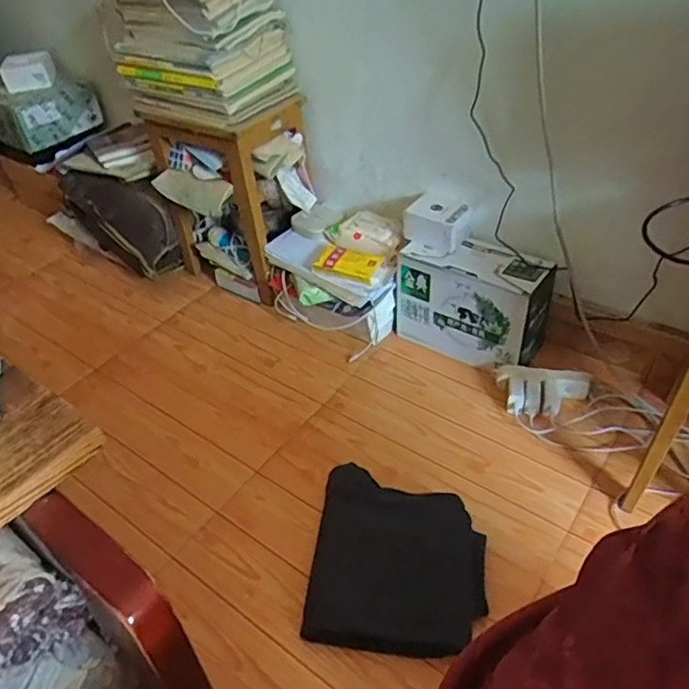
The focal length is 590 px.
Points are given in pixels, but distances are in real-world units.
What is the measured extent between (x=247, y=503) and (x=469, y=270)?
22.74 inches

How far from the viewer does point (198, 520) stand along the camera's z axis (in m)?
0.99

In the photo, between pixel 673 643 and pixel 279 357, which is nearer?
pixel 673 643

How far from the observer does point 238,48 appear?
108.1 cm

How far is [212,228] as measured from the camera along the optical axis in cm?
144.7

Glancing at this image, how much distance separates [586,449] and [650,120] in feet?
1.80

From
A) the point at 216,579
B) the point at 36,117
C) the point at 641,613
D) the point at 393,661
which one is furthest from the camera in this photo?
the point at 36,117

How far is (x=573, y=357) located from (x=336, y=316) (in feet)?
1.60

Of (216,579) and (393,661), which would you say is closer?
(393,661)

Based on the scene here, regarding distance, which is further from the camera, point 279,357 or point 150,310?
point 150,310

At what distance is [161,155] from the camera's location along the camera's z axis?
1.31m

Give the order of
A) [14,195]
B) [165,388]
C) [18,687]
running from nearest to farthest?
[18,687] < [165,388] < [14,195]

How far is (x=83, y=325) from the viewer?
139.4cm

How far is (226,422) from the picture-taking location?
114.9cm

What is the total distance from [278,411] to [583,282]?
0.62m

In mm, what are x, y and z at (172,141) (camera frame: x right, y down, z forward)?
(-375, -441, 1277)

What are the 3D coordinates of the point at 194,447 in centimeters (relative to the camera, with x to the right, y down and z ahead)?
(-28.3, 19.4, 111.0)

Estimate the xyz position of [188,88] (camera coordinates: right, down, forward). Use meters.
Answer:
(-0.301, -0.494, 1.136)

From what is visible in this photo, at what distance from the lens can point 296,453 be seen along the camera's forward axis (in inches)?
42.83

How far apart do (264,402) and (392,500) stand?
35.1 cm

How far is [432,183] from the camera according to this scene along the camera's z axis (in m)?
1.16

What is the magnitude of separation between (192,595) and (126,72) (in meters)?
1.02

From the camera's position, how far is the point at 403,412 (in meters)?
1.14
